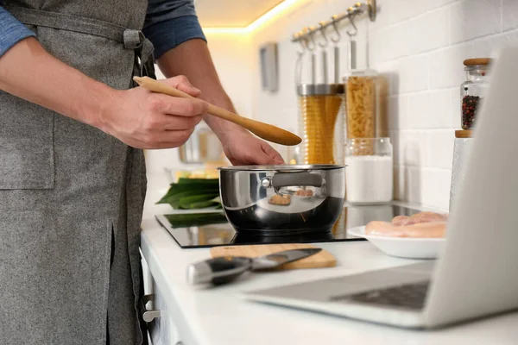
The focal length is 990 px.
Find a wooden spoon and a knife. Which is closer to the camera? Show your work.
Wooden spoon: at (226, 115), depth ~ 165.4 cm
Knife: at (241, 266), depth ~ 131.1 cm
Depths: 131.1 < 165.4
Closer to the camera: knife
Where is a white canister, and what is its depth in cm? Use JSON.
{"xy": [459, 160], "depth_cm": 172.2}
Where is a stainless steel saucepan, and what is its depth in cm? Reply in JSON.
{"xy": [282, 197], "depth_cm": 165.5}
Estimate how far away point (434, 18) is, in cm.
221.3
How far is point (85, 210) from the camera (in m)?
1.80
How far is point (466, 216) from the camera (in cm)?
106.6
